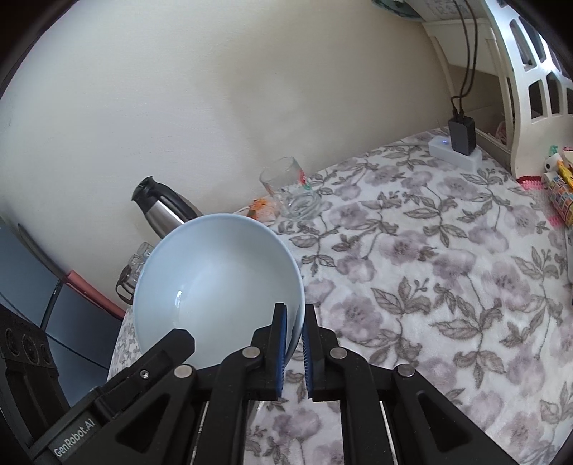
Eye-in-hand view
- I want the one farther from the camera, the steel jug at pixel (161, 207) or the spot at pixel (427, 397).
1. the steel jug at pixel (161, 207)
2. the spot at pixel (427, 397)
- 1. the steel jug at pixel (161, 207)
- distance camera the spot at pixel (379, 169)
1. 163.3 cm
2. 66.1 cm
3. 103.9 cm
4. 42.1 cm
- 4. 42.1 cm
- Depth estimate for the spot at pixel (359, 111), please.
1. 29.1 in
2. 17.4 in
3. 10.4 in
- 2. 17.4 in
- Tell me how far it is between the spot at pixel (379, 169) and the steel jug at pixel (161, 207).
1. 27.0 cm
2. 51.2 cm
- 2. 51.2 cm
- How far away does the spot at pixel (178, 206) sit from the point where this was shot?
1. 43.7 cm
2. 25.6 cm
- 1. 43.7 cm
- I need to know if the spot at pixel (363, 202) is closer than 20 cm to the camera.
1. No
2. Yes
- 1. No
